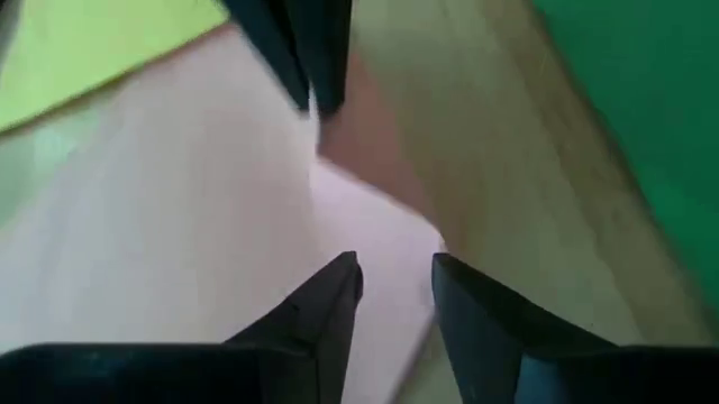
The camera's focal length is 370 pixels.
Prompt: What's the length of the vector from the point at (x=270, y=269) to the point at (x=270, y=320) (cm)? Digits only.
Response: 8.2

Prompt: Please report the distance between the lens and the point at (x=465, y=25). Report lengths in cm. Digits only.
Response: 16.2

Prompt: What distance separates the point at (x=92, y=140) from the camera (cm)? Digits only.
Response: 20.9

